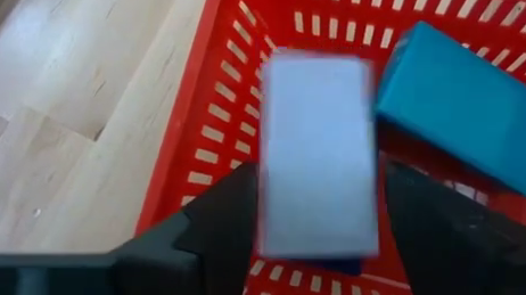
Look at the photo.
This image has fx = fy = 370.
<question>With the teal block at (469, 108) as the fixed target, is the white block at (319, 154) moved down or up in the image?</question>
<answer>up</answer>
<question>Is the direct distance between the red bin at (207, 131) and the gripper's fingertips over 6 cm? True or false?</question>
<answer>false</answer>
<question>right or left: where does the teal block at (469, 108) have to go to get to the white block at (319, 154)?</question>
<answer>left</answer>
